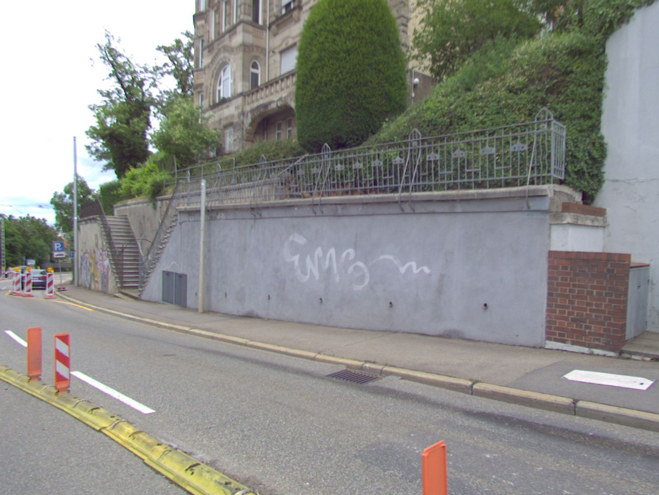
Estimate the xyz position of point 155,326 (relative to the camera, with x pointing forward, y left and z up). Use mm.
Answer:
(12740, 4521, -1988)

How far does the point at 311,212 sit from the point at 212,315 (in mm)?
4811

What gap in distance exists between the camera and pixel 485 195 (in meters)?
7.64

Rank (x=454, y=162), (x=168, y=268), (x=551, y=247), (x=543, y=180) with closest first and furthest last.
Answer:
(x=551, y=247), (x=543, y=180), (x=454, y=162), (x=168, y=268)

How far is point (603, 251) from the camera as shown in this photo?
6.49m

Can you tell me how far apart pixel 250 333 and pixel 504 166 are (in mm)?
5997

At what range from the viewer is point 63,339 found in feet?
35.1

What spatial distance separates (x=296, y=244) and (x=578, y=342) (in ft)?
21.1

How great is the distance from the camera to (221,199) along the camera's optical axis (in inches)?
560

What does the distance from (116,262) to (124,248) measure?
1.32 meters

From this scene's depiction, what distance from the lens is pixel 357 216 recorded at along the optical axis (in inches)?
384

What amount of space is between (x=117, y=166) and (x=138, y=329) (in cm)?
3213

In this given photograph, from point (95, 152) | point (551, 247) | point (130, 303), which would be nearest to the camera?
point (551, 247)

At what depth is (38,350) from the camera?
9058mm

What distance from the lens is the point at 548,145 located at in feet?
25.1

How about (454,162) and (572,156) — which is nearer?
(572,156)

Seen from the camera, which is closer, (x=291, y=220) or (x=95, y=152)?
(x=291, y=220)

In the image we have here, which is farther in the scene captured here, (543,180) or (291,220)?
(291,220)

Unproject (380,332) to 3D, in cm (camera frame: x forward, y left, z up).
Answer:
(922, -99, -161)

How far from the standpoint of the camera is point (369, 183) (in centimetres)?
1074

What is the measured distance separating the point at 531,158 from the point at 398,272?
307cm

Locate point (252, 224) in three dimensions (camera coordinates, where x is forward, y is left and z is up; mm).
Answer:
(12603, 1995, 571)

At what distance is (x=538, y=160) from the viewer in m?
7.51
